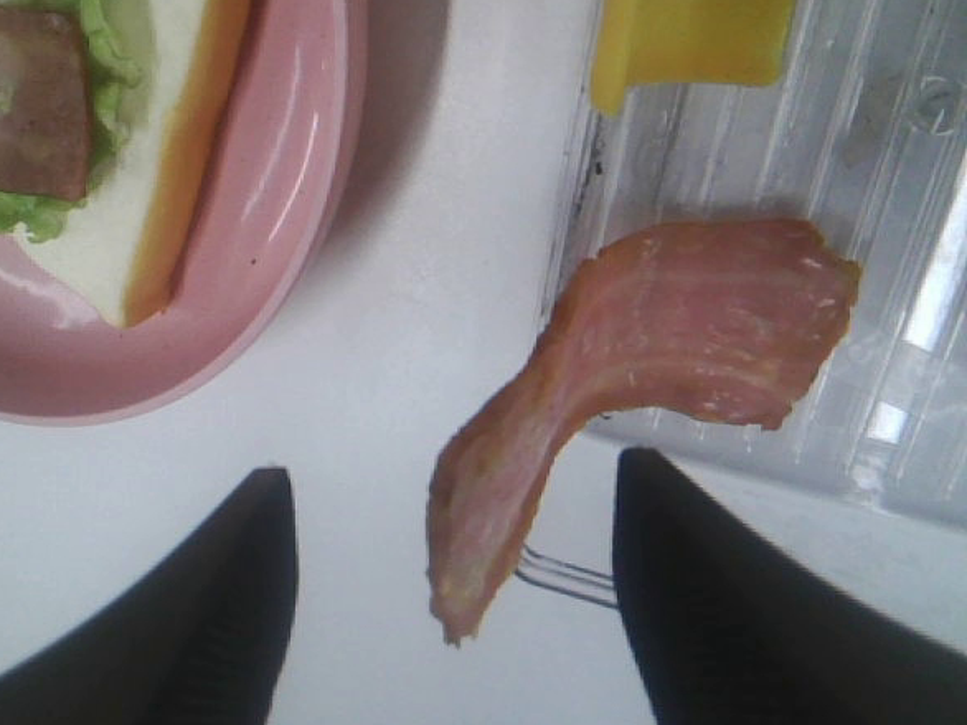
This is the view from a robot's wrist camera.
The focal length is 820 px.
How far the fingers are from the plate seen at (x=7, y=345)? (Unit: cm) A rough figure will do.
17 cm
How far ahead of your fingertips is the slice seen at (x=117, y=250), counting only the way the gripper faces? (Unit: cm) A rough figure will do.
9 cm
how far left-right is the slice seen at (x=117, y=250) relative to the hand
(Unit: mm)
77 mm to the left
